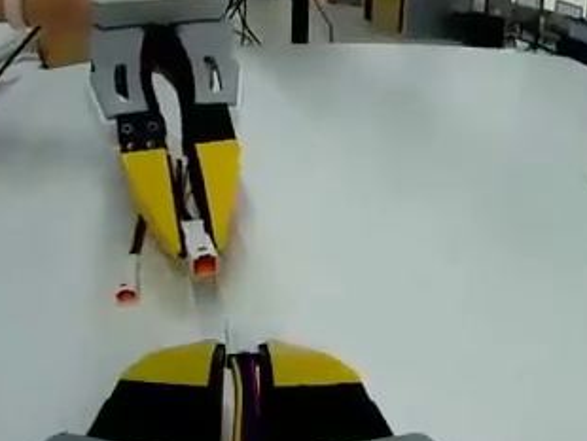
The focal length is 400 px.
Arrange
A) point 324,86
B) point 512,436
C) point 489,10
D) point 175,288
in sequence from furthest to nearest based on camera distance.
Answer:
point 489,10 → point 324,86 → point 175,288 → point 512,436

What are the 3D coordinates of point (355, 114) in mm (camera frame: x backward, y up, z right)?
(-364, 97, 59)

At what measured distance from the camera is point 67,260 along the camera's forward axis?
18.8 centimetres

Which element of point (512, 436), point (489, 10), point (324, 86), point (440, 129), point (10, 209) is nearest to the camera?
point (512, 436)

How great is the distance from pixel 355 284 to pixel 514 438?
10.7 centimetres

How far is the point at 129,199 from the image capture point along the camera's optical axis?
0.24 m

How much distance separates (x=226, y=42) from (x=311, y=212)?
109 mm

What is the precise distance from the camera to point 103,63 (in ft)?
0.57

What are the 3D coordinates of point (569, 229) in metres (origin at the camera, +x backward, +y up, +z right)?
(-0.231, -0.013, 0.193)

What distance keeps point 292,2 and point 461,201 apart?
0.62 m

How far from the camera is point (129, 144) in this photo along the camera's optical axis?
0.16 m

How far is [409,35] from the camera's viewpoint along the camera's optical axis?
4500 mm

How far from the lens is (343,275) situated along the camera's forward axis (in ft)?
0.65

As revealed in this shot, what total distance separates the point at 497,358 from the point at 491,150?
0.22 metres

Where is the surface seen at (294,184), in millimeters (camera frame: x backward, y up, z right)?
(-262, 23, 1)

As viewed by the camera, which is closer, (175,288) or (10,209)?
(175,288)

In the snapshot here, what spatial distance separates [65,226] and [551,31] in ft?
17.35

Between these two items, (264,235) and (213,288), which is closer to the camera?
(213,288)

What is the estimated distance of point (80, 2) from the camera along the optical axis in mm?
213

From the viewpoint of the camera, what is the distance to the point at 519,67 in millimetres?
612

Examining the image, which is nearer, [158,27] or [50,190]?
[158,27]

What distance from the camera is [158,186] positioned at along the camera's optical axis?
0.16 metres

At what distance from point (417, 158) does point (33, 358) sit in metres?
0.28
